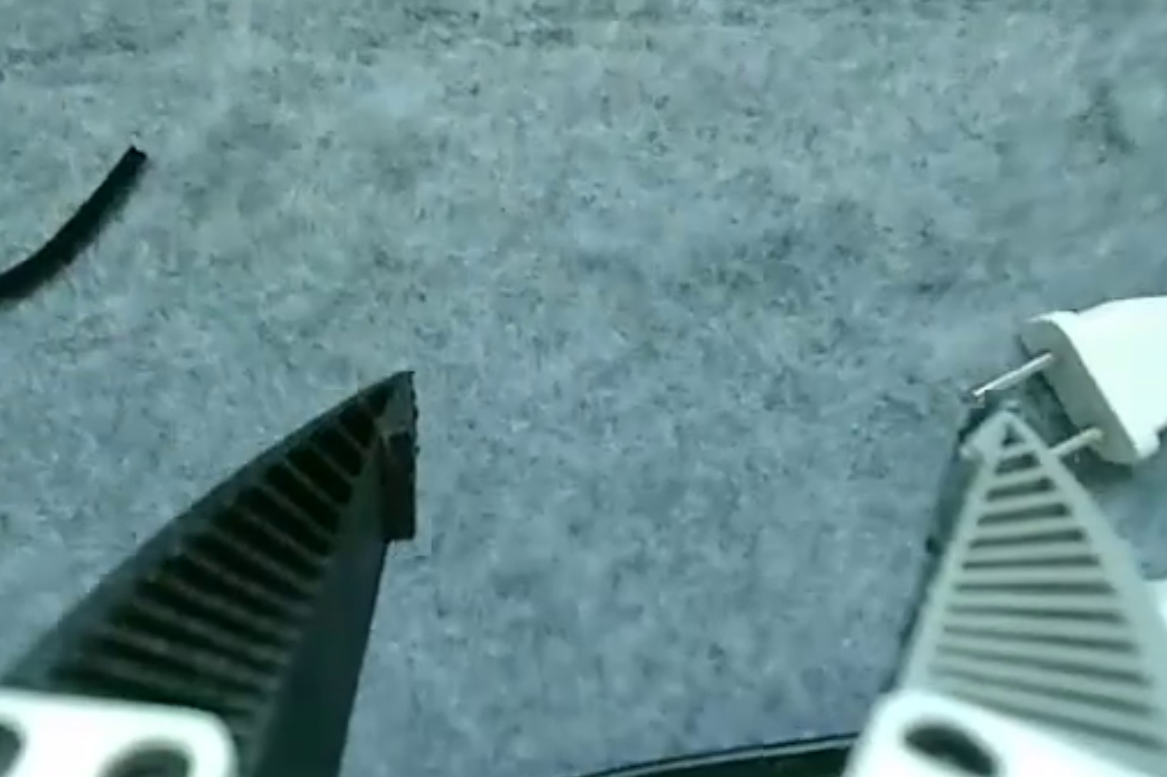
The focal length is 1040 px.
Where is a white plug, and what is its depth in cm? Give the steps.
Pixel: (1126, 365)
Endpoints: (1083, 313), (1110, 461)
Apparent size = √((1110 - 1083)² + (461 - 313)²) = 150 px
Actual size ≈ 2.3 cm
Depth = focal length · actual size / apparent size = 1040 · 2.3 / 150 = 15.9 cm
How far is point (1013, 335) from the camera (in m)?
0.167
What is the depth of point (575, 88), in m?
0.187
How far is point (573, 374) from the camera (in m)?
0.178
